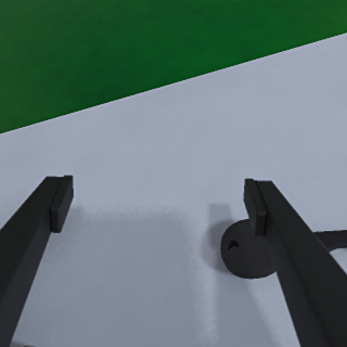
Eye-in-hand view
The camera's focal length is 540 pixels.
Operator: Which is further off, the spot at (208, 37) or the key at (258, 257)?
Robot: The farther one is the spot at (208, 37).
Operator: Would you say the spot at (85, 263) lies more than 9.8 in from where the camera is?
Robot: No.
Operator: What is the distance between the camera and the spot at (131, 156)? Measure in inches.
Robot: 8.4 in or so.
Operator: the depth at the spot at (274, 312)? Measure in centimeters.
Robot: Around 15.9 cm.
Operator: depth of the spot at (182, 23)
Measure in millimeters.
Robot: Close to 1526 mm.
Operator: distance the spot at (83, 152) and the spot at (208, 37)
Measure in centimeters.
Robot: The distance is about 128.8 cm.
